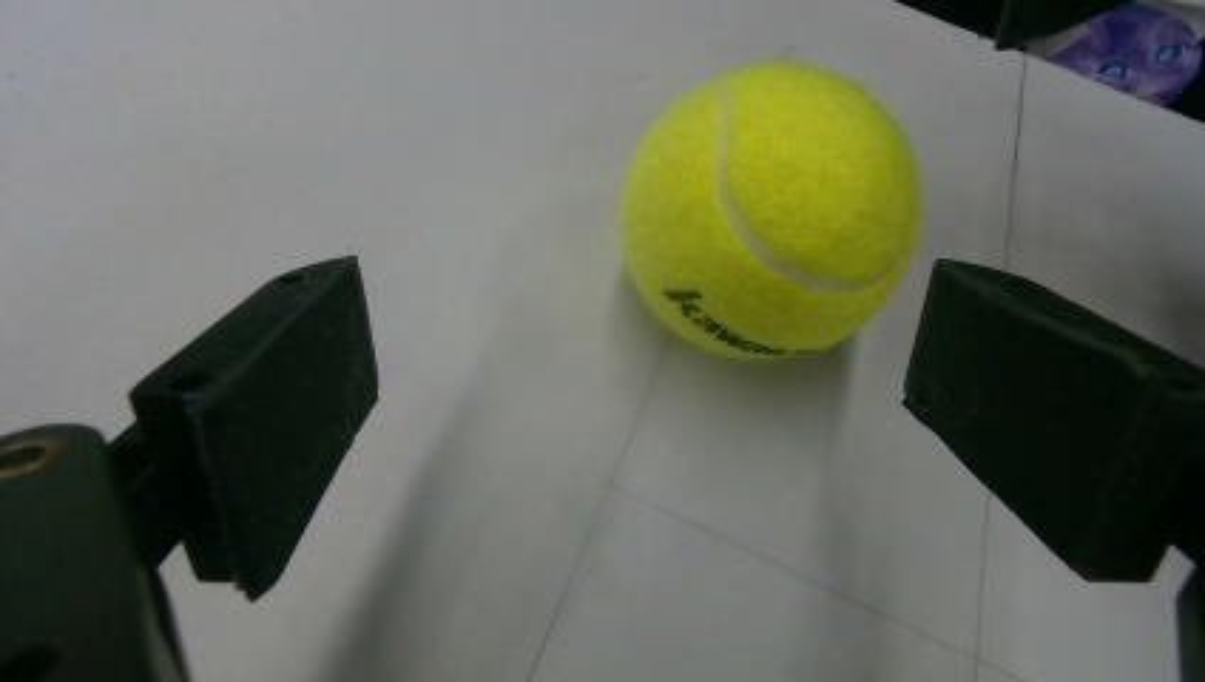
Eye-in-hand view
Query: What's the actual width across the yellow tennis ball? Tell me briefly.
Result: Around 2.4 inches, I'd say.
